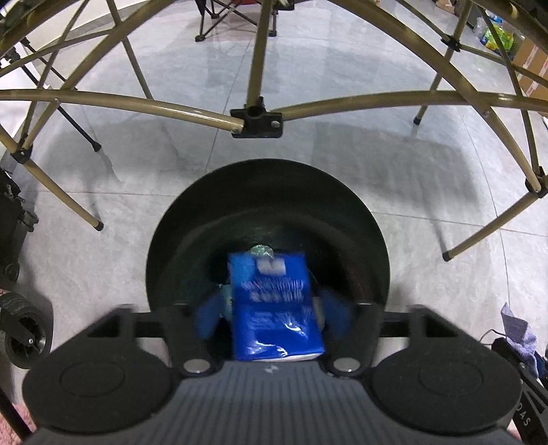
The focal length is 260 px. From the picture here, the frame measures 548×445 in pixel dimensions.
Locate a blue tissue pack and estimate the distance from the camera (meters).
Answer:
(276, 305), 0.134 meters

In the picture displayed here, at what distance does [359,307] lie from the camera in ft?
0.31

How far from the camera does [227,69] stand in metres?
0.73

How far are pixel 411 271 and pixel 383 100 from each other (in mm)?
403

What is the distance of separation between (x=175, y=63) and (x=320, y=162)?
0.70 m

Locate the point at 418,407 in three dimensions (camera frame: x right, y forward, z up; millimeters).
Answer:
(32, 39, -39)

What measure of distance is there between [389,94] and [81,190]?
0.74m

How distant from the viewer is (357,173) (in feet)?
1.85

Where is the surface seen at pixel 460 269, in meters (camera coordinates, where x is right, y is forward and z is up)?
(0.433, 0.472, -0.092)

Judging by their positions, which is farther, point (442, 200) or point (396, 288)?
point (442, 200)

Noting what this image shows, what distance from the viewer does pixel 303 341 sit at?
122mm

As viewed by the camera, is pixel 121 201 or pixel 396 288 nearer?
pixel 396 288

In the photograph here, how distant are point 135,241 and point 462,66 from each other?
1588 millimetres

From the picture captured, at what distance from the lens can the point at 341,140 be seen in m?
0.60

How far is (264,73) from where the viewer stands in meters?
0.71

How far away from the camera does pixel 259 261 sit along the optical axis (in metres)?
0.15

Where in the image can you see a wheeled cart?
(24, 335)

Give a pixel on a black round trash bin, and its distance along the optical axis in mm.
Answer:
(171,246), 220 mm

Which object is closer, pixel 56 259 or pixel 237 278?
pixel 237 278

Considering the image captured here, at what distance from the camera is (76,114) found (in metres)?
0.70
